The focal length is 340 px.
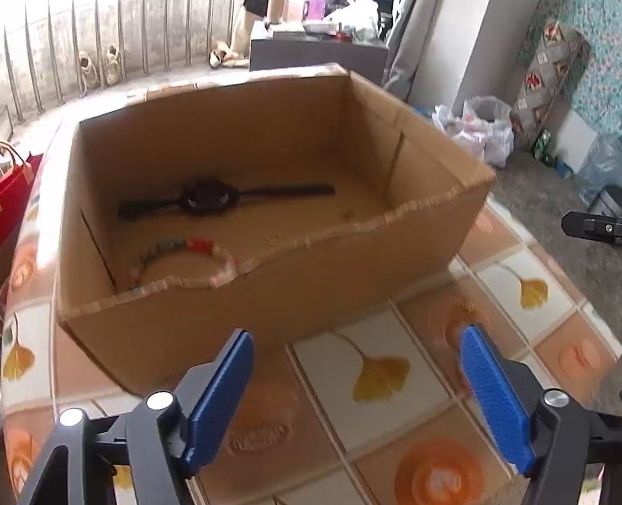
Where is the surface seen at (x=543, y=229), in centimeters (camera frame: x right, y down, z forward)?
(90.8, -9.0, 111.3)

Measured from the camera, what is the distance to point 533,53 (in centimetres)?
126.1

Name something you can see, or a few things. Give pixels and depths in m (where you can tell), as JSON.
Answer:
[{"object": "cardboard box", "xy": [359, 268], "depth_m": 0.202}, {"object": "watch", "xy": [205, 199], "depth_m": 0.310}, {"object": "blurred bead bracelet", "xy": [183, 254]}]

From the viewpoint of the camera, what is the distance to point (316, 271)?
7.01 inches

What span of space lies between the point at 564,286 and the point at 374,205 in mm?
227

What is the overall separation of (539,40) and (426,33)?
0.604 m

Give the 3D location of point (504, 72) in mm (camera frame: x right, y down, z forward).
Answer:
(984, -954, 1397)

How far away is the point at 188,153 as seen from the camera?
299 millimetres

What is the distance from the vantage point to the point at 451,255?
0.277 meters

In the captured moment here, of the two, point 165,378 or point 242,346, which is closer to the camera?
point 242,346

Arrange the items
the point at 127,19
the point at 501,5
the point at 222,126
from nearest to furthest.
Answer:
1. the point at 222,126
2. the point at 501,5
3. the point at 127,19

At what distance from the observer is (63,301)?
0.406 feet

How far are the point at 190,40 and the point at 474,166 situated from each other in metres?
2.121

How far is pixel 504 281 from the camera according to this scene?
0.291 meters

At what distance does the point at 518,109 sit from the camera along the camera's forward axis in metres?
1.400

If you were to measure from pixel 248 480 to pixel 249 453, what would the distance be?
1.8 cm

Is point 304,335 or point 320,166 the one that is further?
point 320,166

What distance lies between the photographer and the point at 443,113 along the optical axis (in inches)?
55.24
